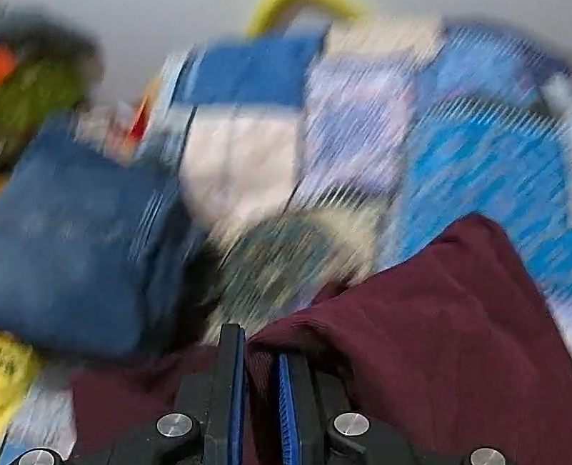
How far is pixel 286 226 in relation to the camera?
484 mm

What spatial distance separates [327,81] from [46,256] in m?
0.481

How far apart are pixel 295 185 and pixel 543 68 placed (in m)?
0.436

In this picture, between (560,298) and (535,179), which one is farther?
(535,179)

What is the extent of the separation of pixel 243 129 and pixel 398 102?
22.6 cm

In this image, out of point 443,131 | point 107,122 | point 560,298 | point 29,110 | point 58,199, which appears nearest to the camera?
point 560,298

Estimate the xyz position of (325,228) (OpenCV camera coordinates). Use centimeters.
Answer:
(4.2, -0.4, 45.6)

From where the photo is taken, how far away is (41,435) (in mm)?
396

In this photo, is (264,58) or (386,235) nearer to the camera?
(386,235)

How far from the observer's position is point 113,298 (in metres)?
0.375

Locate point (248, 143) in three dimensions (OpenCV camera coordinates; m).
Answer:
(-0.053, -0.126, 0.613)

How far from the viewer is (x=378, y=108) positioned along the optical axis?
1.978 ft

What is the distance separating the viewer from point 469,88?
531 millimetres

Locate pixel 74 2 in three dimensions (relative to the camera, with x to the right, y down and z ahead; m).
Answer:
(-0.788, -0.884, 1.365)

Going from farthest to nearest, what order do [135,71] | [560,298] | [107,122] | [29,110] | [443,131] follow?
[135,71] > [29,110] > [107,122] > [443,131] > [560,298]

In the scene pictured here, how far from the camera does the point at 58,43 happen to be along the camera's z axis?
1.357 metres

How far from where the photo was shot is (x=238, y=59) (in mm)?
677

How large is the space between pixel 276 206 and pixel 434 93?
269 mm

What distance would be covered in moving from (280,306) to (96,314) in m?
0.173

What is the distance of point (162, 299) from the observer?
1.313 ft

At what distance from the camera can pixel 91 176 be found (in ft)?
1.521

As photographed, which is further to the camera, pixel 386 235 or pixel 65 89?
pixel 65 89

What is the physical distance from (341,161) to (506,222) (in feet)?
0.744
